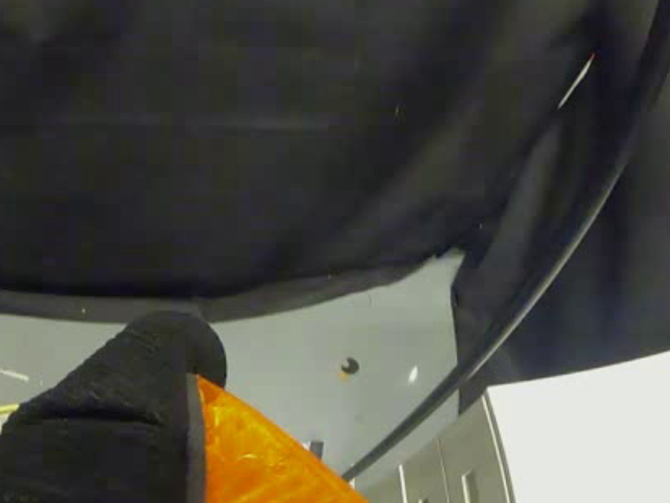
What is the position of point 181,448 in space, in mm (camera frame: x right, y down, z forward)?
(-30, 51, 107)

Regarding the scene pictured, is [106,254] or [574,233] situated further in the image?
[106,254]

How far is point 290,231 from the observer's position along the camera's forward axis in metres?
1.202

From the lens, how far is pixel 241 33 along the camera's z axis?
2.671 feet

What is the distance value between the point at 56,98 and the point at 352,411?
0.963 meters

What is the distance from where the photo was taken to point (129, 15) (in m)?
0.736

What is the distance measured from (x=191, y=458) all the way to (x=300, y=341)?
1.151 m

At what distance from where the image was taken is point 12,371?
2.677 feet

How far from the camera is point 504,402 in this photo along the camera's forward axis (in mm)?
525

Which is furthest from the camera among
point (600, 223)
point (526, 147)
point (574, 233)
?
point (526, 147)

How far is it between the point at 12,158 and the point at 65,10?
364 mm

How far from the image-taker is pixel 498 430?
19.76 inches

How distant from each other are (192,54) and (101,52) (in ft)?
0.529

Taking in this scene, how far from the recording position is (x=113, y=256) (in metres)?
1.125

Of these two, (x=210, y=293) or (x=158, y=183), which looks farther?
(x=210, y=293)

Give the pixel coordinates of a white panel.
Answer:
(636, 469)

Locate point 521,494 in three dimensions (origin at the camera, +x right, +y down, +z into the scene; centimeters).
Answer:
(20.7, 27.5, 45.4)

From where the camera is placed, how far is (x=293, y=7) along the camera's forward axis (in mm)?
802
